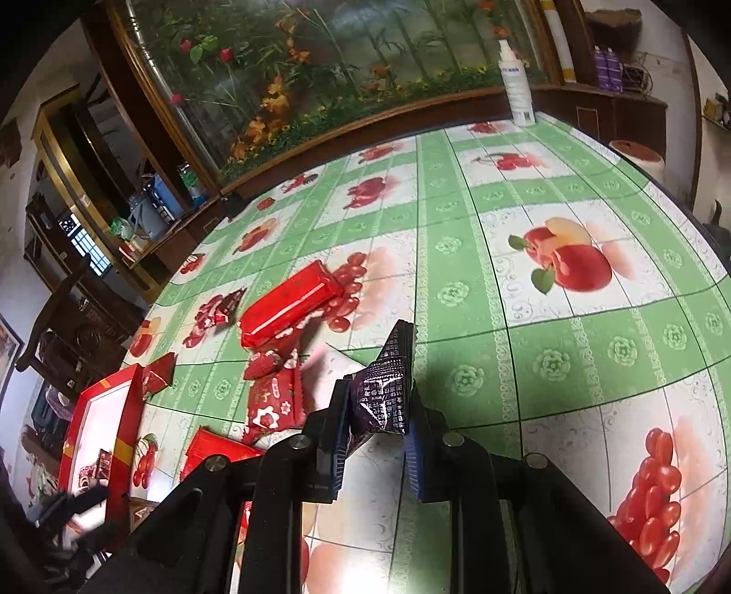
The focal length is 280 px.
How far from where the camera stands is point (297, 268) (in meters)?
0.299

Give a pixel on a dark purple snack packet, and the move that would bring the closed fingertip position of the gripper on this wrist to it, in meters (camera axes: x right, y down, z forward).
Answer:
(386, 389), offset (0.004, -0.010, -0.030)

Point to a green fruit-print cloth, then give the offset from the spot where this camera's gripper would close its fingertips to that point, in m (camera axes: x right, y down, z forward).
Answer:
(548, 297), offset (0.114, -0.048, 0.030)

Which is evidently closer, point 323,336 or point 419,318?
point 419,318

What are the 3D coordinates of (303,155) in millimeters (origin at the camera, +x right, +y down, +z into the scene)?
(-320, -727, 1110)

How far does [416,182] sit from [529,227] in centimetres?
18.0

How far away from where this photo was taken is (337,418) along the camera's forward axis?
89mm

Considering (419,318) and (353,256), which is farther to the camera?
(353,256)

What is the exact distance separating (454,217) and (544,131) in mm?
305

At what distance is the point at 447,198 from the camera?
28.2 centimetres

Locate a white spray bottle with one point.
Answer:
(514, 87)

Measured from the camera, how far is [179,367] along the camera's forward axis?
0.908ft

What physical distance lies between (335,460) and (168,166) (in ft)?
6.049

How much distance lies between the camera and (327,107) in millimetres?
1013

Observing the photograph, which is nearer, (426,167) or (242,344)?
(242,344)

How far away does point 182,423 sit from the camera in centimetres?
21.4

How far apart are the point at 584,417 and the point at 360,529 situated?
128mm

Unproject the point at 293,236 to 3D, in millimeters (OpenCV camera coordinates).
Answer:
(-110, -108, 366)

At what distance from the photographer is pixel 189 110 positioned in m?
0.942

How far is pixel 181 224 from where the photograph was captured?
1280mm
